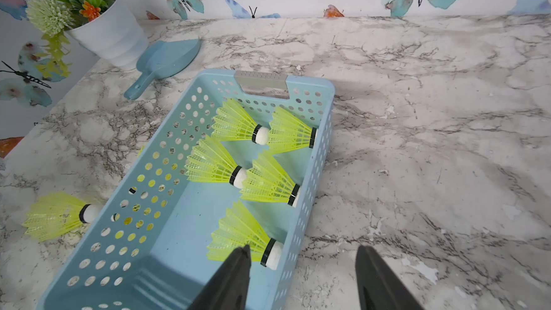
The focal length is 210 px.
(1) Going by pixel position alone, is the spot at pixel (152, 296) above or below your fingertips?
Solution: below
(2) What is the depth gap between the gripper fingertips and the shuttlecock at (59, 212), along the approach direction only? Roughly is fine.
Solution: approximately 16 centimeters
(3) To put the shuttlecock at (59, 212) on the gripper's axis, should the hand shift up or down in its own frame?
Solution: down
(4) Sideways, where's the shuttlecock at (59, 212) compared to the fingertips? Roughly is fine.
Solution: 34 centimeters left
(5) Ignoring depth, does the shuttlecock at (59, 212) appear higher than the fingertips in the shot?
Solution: yes
